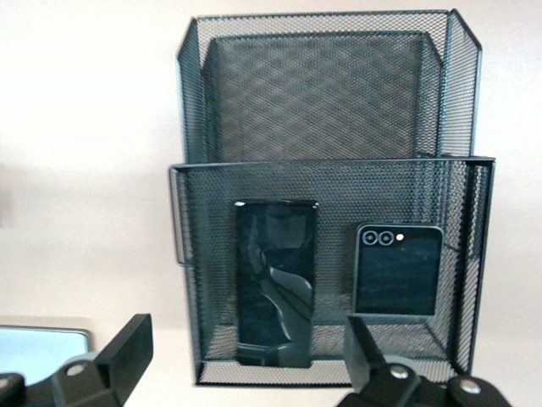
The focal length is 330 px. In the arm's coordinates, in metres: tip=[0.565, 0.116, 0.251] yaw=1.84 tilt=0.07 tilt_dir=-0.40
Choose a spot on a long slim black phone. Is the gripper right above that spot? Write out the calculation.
Long slim black phone: pixel (275, 283)
Spot straight below the gripper: (264, 251)
Offset right in the picture ≈ 0.009 m
Offset up in the picture ≈ -0.031 m
Picture right, in the arm's axes = (cos(yaw), sin(yaw)) = (cos(1.84), sin(1.84)) = (-0.266, 0.964)
Picture up, in the arm's axes = (-sin(yaw), cos(yaw)) = (-0.964, -0.266)
Move = offset right * picture right + offset up * picture up = 0.009 * (-0.266, 0.964) + (-0.031) * (-0.964, -0.266) = (0.027, 0.017) m
Target = tip + move = (0.565, 0.116) + (0.027, 0.017) = (0.592, 0.133) m
Distance to move = sqrt(0.027^2 + 0.017^2) = 0.032 m
Lined up (within 0.02 m)? 0.032 >= 0.02, so no
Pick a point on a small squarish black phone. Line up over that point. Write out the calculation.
Small squarish black phone: pixel (399, 270)
Spot straight below the gripper: (264, 251)
Offset right in the picture ≈ 0.115 m
Offset up in the picture ≈ -0.017 m
Picture right, in the arm's axes = (cos(yaw), sin(yaw)) = (cos(1.84), sin(1.84)) = (-0.266, 0.964)
Picture up, in the arm's axes = (-sin(yaw), cos(yaw)) = (-0.964, -0.266)
Move = offset right * picture right + offset up * picture up = 0.115 * (-0.266, 0.964) + (-0.017) * (-0.964, -0.266) = (-0.014, 0.115) m
Target = tip + move = (0.565, 0.116) + (-0.014, 0.115) = (0.551, 0.231) m
Distance to move = sqrt((-0.014)^2 + 0.115^2) = 0.116 m
Already lined up (within 0.02 m)? 0.116 >= 0.02, so no
